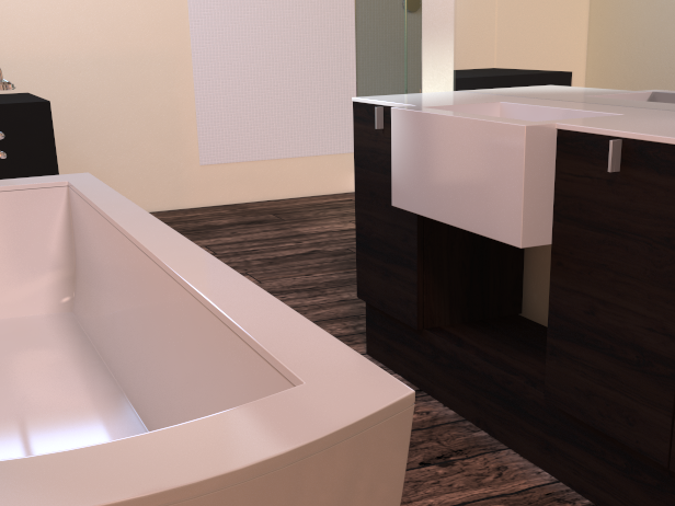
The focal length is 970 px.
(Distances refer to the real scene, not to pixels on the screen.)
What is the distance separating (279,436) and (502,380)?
1.57 m

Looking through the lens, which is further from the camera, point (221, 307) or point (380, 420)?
point (221, 307)

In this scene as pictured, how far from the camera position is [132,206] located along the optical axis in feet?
7.78

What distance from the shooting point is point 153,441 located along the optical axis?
3.27ft

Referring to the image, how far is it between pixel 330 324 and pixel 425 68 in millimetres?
977

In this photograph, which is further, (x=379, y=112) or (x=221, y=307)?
(x=379, y=112)

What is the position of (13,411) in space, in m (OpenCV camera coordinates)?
(-0.70, 0.34, 2.05)

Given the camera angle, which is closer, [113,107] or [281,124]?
[113,107]

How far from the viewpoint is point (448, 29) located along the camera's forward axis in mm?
3193

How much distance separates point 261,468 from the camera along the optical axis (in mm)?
954

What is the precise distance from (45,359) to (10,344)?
182 mm

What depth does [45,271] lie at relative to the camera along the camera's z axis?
2.79 metres

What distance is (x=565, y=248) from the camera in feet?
6.99

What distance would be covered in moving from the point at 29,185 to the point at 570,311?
157 cm

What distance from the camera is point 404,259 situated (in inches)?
112

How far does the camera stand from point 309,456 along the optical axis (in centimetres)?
100

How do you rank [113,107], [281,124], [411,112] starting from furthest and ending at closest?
[281,124] → [113,107] → [411,112]

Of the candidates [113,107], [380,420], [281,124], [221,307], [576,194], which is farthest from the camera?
[281,124]

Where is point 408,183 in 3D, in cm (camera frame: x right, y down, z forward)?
(19, -18, 259)

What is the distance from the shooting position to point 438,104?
2667 millimetres

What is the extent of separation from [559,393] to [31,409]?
118cm

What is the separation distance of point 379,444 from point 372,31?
16.9 ft

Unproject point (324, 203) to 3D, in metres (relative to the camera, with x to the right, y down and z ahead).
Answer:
(-0.08, -0.31, 6.08)
